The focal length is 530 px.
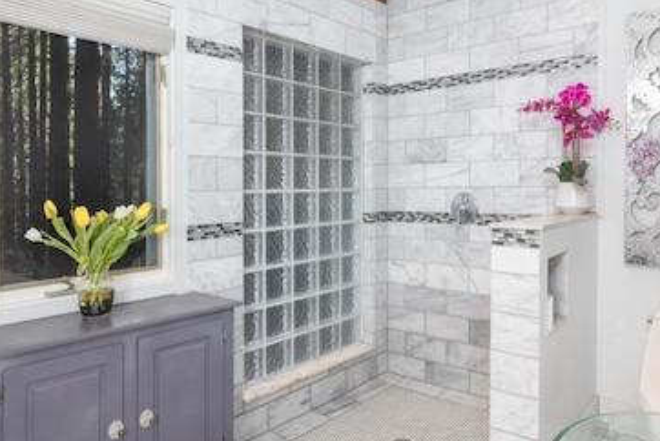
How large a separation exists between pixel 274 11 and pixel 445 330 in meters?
2.27

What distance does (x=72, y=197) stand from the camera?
2.27 metres

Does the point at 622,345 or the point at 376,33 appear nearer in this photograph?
the point at 622,345

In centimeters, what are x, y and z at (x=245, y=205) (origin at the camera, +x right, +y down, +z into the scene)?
(-48, -8, 300)

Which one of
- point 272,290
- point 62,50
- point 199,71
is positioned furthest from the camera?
point 272,290

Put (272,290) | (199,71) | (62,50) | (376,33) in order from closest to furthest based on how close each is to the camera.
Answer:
(62,50)
(199,71)
(272,290)
(376,33)

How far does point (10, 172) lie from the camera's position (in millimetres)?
2087

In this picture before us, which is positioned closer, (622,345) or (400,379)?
(622,345)

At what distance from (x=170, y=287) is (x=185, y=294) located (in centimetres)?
8

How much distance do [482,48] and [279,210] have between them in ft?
5.38

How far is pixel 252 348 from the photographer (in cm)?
303

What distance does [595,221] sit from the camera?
9.29 ft

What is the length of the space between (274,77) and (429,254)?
155cm

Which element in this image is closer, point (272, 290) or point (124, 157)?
point (124, 157)

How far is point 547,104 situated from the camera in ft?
9.38

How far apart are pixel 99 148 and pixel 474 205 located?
86.7 inches

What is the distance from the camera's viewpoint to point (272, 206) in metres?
3.17

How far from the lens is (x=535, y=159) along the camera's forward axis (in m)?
3.10

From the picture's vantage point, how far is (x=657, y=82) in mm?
2661

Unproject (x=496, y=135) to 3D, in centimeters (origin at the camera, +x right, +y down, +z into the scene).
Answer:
(104, -53, 327)

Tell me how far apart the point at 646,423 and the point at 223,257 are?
2102 mm

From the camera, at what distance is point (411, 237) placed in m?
3.70

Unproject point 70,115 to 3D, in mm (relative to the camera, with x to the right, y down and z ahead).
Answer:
(-1094, -439, 2267)
